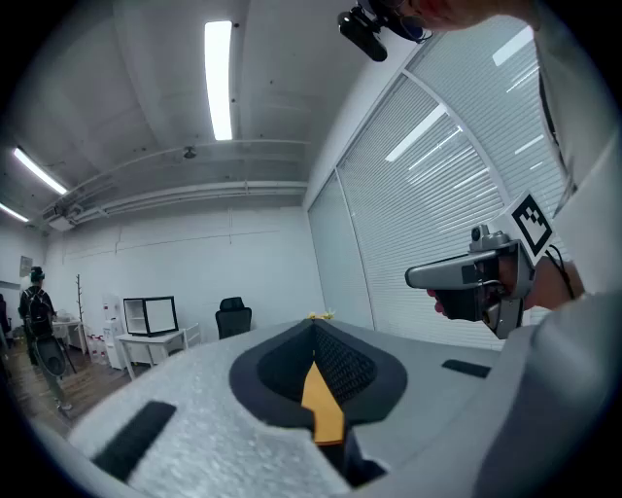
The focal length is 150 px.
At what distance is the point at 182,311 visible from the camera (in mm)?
1755

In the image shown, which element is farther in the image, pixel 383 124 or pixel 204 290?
pixel 204 290

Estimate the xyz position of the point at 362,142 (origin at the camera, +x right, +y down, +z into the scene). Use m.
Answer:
(0.458, -0.935, 1.093)

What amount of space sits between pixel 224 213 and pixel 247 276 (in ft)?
3.921

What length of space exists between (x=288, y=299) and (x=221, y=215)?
1.859 meters

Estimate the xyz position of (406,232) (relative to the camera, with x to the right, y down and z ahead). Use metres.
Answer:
(0.633, -0.100, 0.870)

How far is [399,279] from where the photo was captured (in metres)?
0.946

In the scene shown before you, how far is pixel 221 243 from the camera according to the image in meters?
2.211

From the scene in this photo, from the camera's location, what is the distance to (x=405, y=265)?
89.4 centimetres

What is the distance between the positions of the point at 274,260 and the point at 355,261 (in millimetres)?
1440

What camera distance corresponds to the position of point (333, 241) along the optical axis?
1.787 m

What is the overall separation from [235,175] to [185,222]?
1.212m

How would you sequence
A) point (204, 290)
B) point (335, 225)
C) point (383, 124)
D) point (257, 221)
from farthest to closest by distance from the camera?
point (257, 221) > point (204, 290) > point (335, 225) > point (383, 124)

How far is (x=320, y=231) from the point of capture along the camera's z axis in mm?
2128

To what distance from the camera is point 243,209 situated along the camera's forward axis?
8.106 feet

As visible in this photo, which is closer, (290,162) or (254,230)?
(254,230)

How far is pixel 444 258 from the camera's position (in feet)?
2.121
